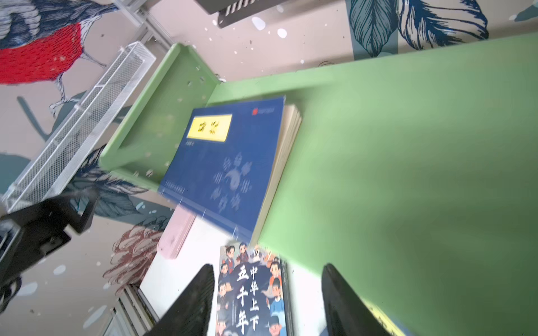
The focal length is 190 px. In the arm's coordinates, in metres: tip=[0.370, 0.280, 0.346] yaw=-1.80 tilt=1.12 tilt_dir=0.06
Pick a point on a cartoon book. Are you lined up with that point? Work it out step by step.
Cartoon book: at (253, 290)
Where the gripper would land if it went straight down: (306, 279)
Offset right in the image ≈ -0.210 m
Offset up in the image ≈ -0.001 m
Image right, in the arm's axes = (cos(yaw), sin(yaw)) = (cos(-1.80), sin(-1.80)) = (-0.227, -0.974)
Image up, in the arm's axes = (-sin(yaw), cos(yaw)) = (0.974, -0.227)
Move = offset right * image right + offset up * image up = -0.210 * (-0.227, -0.974) + (-0.001) * (0.974, -0.227) = (0.047, 0.205) m
Goal = tip + move = (0.370, 0.280) + (0.047, 0.205) = (0.417, 0.485) m
Length of the move = sqrt(0.047^2 + 0.205^2) = 0.210 m
Lined up (within 0.02 m)? 0.210 >= 0.02, so no
